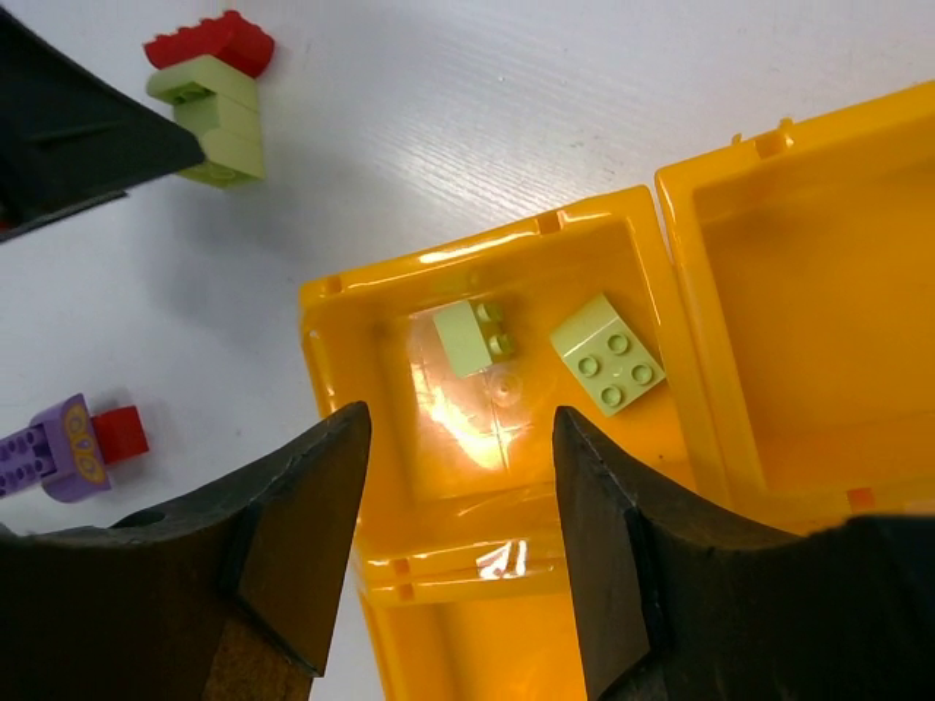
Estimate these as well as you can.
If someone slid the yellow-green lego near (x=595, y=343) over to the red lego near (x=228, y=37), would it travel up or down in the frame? up
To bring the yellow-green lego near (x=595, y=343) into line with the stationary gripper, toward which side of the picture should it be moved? left
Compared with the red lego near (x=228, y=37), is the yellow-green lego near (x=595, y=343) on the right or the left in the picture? right
